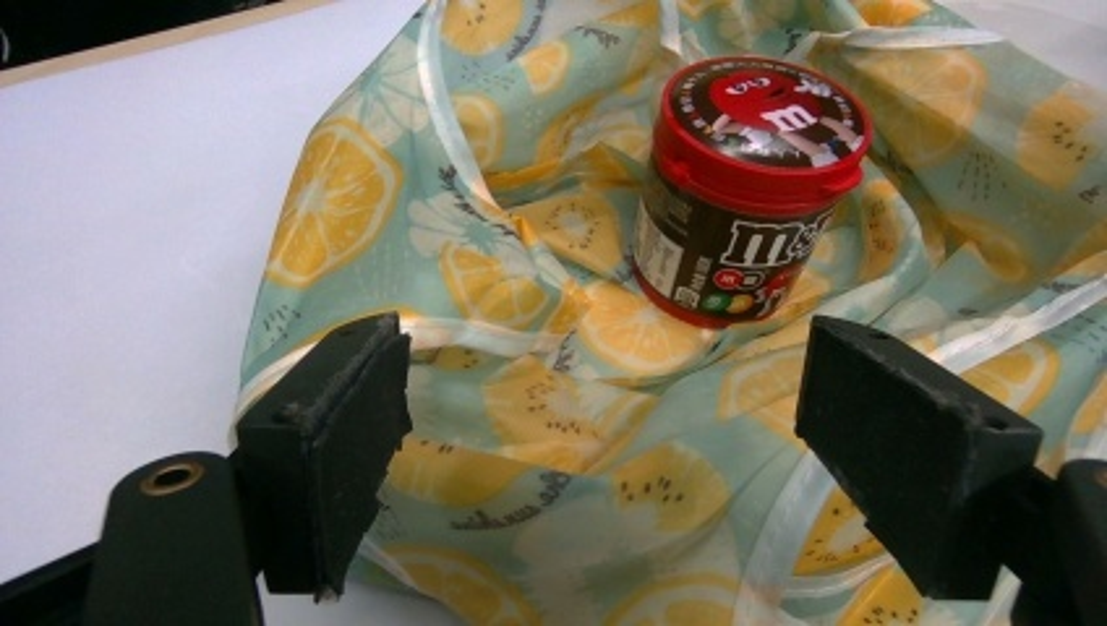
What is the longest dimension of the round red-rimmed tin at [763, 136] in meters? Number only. 0.093
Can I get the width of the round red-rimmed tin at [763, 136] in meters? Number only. 0.056
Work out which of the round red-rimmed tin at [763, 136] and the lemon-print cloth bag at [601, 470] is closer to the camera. lemon-print cloth bag
